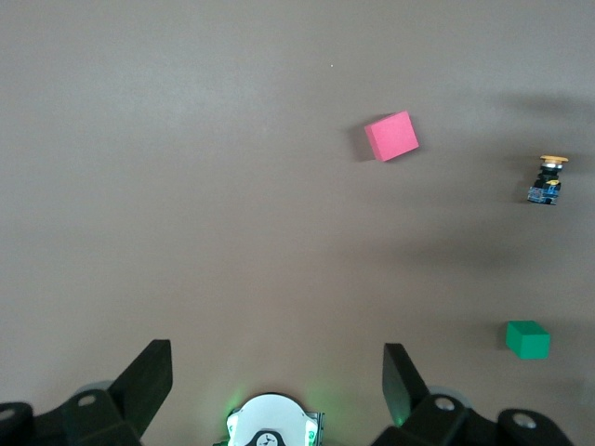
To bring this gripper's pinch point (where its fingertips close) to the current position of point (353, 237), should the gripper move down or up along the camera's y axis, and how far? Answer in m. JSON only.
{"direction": "up", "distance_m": 0.043}

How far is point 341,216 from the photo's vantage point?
25.59 inches

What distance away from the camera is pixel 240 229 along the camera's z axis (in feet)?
2.17

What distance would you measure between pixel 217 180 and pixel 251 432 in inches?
18.80

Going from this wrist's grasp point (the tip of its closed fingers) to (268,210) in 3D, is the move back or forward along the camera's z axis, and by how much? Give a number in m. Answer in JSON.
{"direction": "forward", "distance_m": 0.486}

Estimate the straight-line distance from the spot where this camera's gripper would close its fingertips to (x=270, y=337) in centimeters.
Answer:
57.5

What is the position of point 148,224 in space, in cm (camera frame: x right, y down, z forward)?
(-28.1, -0.5, 66.4)

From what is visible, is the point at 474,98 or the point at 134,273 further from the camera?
the point at 134,273

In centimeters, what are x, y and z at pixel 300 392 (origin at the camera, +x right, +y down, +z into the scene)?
(0.1, 34.3, 74.4)

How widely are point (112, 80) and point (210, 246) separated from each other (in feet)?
1.08

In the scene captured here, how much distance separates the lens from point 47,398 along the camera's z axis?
0.77 metres

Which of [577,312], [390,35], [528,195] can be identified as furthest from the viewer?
[577,312]

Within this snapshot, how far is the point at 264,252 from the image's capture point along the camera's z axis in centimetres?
67.1

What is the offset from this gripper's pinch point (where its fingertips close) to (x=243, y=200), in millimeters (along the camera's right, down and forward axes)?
(-92, -110, 483)

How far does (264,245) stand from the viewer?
2.190ft

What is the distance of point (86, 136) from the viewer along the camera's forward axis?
2.056ft

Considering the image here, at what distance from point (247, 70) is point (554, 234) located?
0.61m

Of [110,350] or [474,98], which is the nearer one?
[474,98]

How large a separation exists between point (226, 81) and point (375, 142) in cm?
26.7

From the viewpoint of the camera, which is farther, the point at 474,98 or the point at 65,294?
the point at 65,294

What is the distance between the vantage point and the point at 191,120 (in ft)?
2.02

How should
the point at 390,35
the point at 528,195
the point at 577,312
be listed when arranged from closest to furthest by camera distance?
the point at 390,35, the point at 528,195, the point at 577,312

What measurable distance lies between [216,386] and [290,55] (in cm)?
65.5

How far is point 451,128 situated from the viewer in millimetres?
606

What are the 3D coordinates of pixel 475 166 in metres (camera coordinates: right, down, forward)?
(0.303, -0.104, 0.621)

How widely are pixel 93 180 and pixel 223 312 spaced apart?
13.43 inches

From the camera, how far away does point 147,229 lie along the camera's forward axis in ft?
2.18
